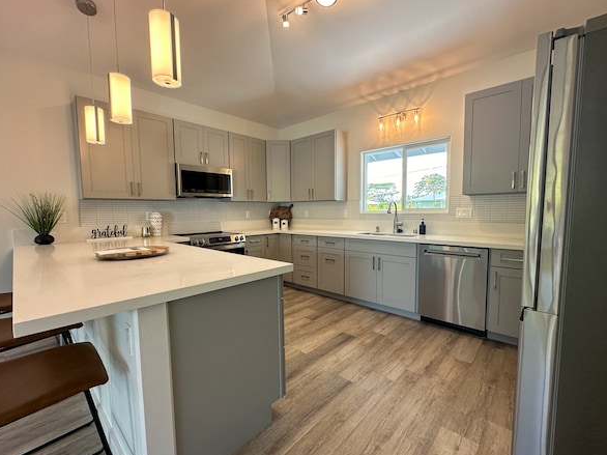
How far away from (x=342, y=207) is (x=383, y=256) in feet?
4.26

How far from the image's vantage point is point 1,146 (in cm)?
254

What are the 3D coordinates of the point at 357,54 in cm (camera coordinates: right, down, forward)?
(56, -178, 272)

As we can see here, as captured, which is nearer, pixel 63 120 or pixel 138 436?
pixel 138 436

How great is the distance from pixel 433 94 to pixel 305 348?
3.15 metres

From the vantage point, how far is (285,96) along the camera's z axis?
3738mm

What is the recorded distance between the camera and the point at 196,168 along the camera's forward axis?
3.47 metres

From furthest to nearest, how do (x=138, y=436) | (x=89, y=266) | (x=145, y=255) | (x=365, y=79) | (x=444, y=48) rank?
(x=365, y=79) → (x=444, y=48) → (x=145, y=255) → (x=89, y=266) → (x=138, y=436)

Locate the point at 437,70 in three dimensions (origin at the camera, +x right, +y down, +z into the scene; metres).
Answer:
(1.49, -1.73, 2.90)

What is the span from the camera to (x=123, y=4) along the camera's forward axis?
85.6 inches

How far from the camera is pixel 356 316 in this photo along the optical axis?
298 cm

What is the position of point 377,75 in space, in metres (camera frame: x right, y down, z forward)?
(0.86, -1.76, 3.06)

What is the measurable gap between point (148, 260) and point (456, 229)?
3.03 m

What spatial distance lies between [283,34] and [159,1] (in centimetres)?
107

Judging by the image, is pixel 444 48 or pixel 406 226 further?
pixel 406 226

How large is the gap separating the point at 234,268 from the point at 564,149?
1.34m

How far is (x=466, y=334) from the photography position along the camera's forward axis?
252 cm

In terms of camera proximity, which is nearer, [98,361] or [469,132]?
[98,361]

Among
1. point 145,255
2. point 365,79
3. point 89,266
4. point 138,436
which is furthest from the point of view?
point 365,79

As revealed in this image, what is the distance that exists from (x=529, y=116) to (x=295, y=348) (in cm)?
287

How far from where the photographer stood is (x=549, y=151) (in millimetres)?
827

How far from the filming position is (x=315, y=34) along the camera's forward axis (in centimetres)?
255

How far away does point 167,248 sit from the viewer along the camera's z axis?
1.95 meters
